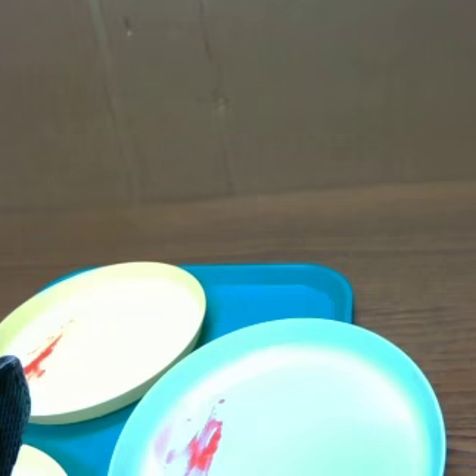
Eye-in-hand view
Question: What's the planar correction from the current tool axis to the blue plate near (288, 403)? I need it in cm. Just the number. Use signs: + is right and down.
Answer: 2.1, 16.8

Question: With 28 centimeters more along my pointing direction, would I still be short of the blue plate near (288, 403)?
Answer: nope

